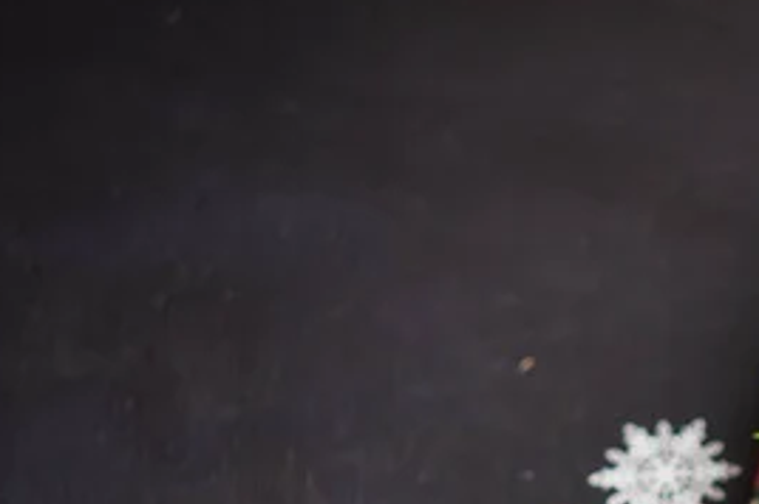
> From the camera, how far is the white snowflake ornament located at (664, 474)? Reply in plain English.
The camera sees the white snowflake ornament located at (664, 474) at a depth of 64.0 cm.
